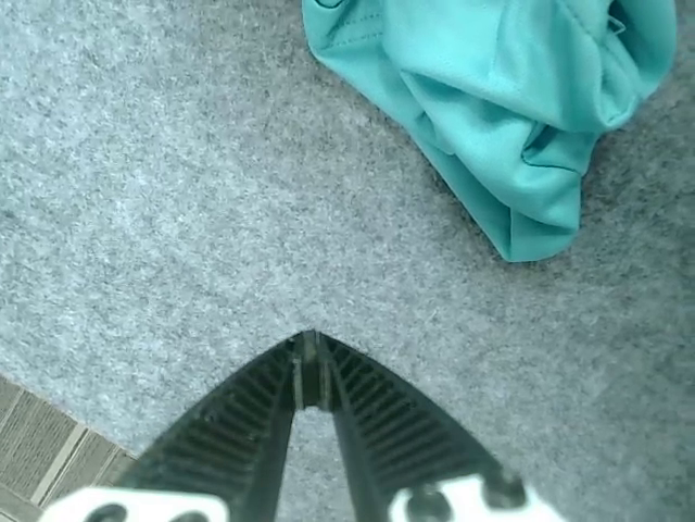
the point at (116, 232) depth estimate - 22 cm
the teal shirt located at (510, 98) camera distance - 16 cm
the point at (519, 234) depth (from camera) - 19 cm
